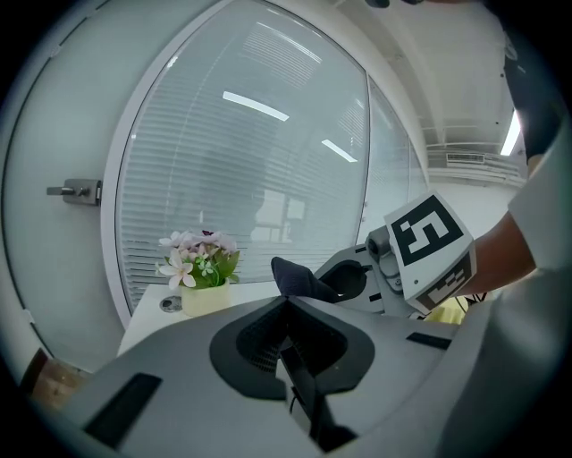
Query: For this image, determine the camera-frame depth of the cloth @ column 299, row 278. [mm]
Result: Approximately 147 mm
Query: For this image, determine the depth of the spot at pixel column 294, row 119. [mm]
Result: Approximately 433 mm
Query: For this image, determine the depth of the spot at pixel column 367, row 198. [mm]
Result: Approximately 722 mm
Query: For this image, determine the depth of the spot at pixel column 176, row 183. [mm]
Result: Approximately 307 mm
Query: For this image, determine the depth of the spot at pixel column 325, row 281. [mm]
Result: Approximately 174 mm
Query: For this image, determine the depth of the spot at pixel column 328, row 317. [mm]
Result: Approximately 69 mm
